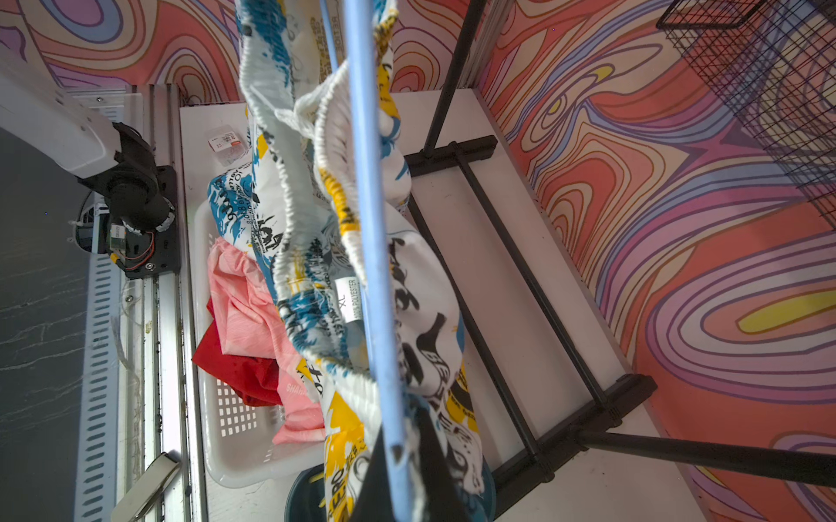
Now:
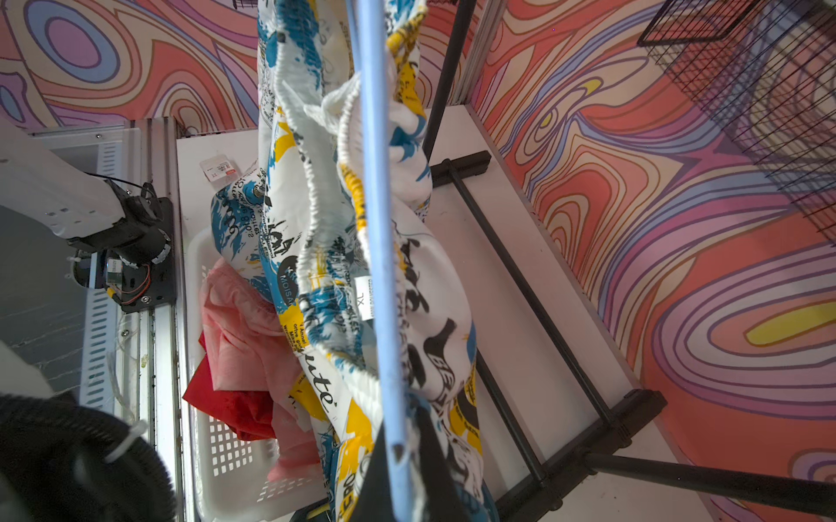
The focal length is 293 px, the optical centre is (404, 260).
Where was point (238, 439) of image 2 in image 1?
[244, 404]
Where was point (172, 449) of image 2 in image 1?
[177, 413]
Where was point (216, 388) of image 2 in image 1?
[224, 352]
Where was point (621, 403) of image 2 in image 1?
[614, 386]
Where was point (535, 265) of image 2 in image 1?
[536, 251]
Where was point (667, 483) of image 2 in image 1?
[657, 456]
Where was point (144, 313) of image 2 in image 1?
[148, 280]
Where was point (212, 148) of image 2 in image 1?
[217, 118]
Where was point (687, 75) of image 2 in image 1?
[703, 60]
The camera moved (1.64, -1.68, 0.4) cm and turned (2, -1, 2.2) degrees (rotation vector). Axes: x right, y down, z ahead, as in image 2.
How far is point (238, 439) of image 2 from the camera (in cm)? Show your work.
Match in image 1: (244, 404)
Lens distortion: small, but non-square pixels can throw off triangulation
Estimated depth ~ 35.7 cm
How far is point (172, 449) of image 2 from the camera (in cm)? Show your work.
Match in image 1: (177, 413)
Lens distortion: small, but non-square pixels can throw off triangulation
Estimated depth ~ 39.2 cm
